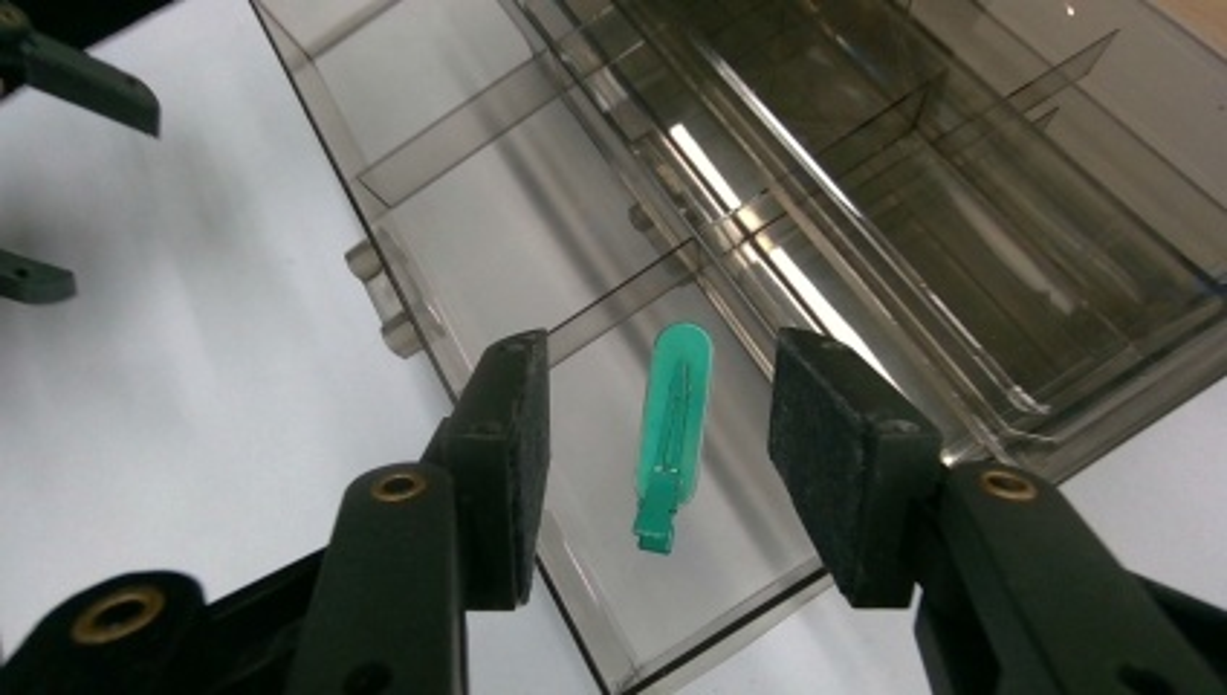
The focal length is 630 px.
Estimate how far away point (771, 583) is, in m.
0.198
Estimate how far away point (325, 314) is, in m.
0.259
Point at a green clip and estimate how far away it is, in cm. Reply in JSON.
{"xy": [675, 406], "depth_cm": 13.9}
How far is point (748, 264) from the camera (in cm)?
23.4
